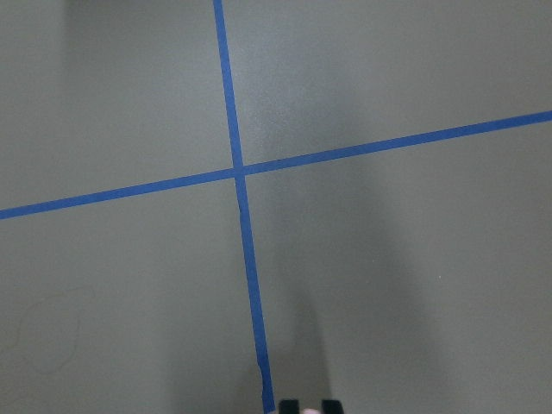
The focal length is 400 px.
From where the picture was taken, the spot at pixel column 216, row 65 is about 17.2 inches away.
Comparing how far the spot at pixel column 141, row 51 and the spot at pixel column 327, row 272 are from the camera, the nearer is the spot at pixel column 327, row 272.
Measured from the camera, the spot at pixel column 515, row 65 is 15.8 inches away.
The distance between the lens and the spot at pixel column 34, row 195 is 16.4 inches.
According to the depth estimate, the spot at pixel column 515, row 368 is 12.8 inches from the camera.
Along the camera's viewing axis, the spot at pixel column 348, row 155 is 15.4 inches out.
